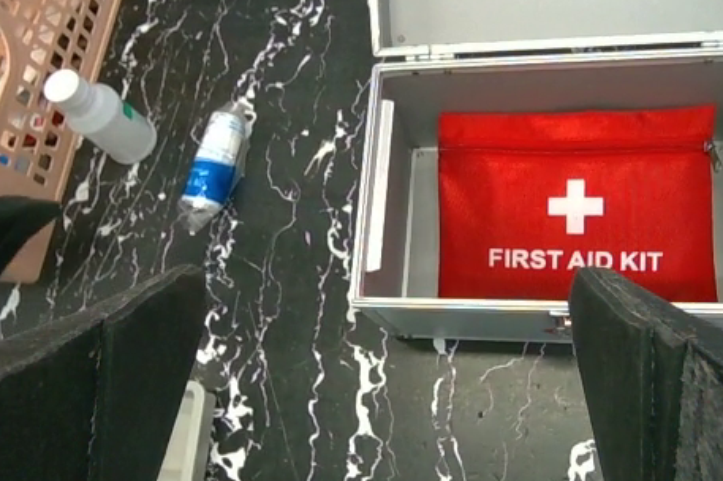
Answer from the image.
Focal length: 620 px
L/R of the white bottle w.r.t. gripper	Left.
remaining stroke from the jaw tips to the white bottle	29.2 cm.
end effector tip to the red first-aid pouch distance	29.2 cm.
